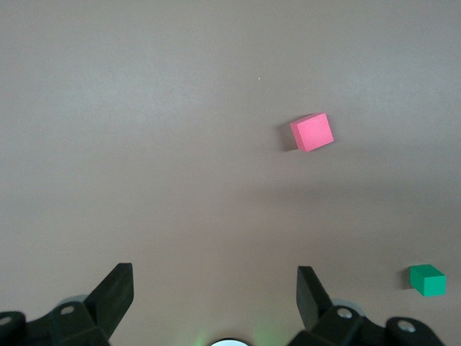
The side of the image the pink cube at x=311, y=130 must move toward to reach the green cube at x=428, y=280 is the right.
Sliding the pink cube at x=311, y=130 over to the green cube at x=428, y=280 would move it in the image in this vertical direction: down.
